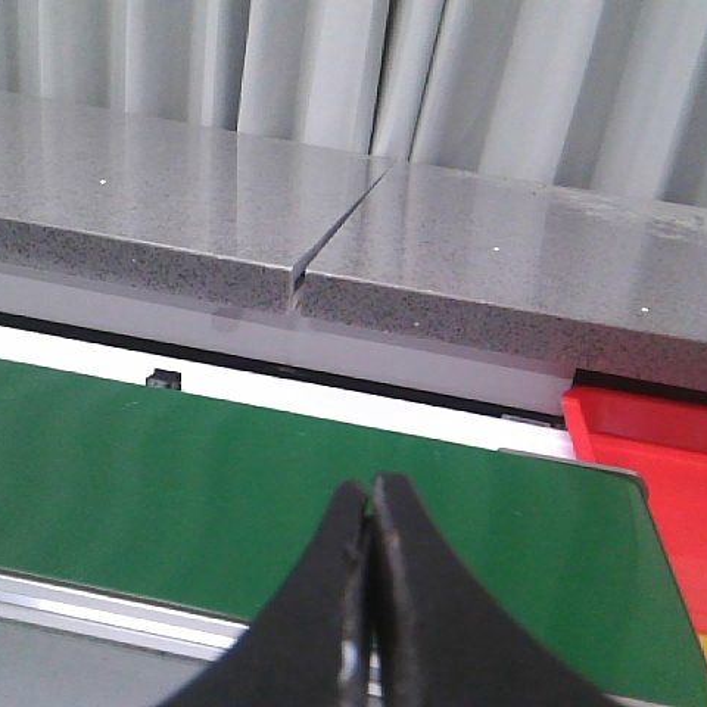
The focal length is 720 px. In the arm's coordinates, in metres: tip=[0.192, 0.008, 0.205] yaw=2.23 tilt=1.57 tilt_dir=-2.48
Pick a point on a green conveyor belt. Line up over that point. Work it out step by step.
Green conveyor belt: pixel (149, 492)
Spot straight below the gripper: below the image
Gap right in the image ≈ -0.085 m
Gap up in the image ≈ 0.172 m
Image right, in the arm's axes = (cos(yaw), sin(yaw)) = (cos(2.23), sin(2.23)) = (-0.612, 0.790)
Image up, in the arm's axes = (-sin(yaw), cos(yaw)) = (-0.790, -0.612)
Move = gap right × image right + gap up × image up = -0.085 × (-0.612, 0.790) + 0.172 × (-0.790, -0.612) = (-0.084, -0.172) m
Target = tip + move = (0.192, 0.008) + (-0.084, -0.172) = (0.108, -0.164) m
Distance to move = √((-0.084)² + (-0.172)²) = 0.191 m
Already lined up (within 0.02 m)? 0.191 ≥ 0.02, so no
